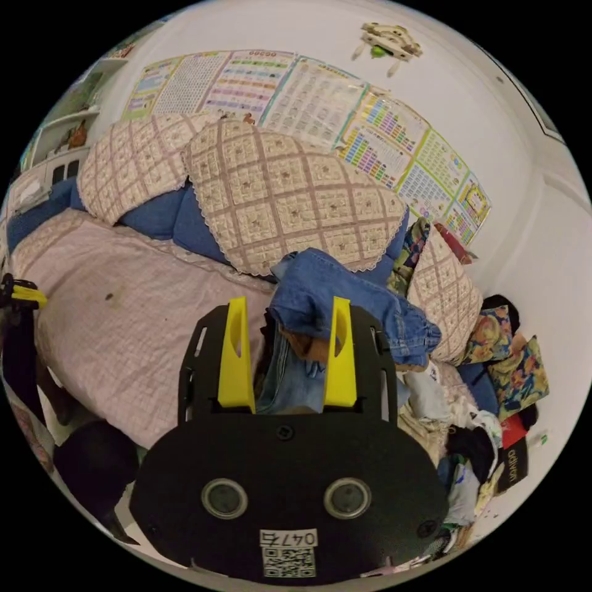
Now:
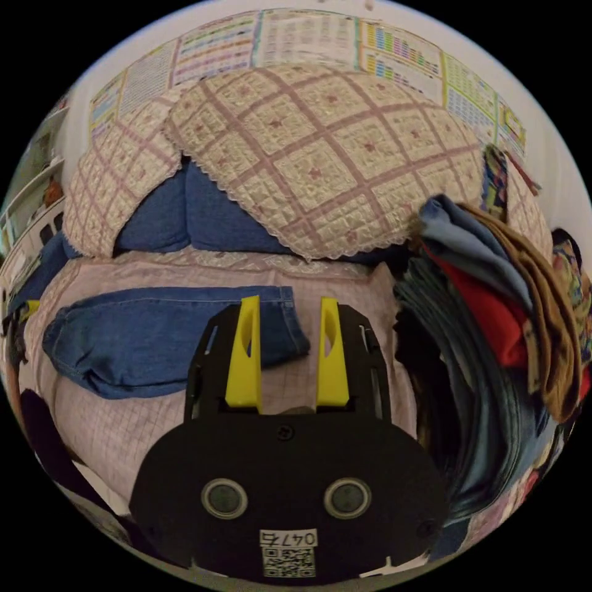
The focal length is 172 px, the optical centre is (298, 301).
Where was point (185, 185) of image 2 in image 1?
[182, 200]
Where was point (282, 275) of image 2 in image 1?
[220, 276]
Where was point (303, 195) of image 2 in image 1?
[245, 234]
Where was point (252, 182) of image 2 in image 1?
[220, 218]
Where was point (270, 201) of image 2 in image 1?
[226, 232]
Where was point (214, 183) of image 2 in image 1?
[200, 210]
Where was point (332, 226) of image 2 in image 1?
[256, 255]
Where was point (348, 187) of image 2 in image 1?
[271, 236]
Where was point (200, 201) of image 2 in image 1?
[188, 216]
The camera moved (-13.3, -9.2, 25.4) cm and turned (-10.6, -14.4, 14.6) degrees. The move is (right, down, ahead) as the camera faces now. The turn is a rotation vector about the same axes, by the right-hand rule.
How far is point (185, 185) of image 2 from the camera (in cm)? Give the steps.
Match in image 1: (182, 200)
Lens distortion: too large to triangulate
Estimated depth ≈ 39.7 cm
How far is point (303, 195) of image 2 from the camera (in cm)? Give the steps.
Match in image 1: (245, 234)
Lens distortion: too large to triangulate
Estimated depth ≈ 33.9 cm
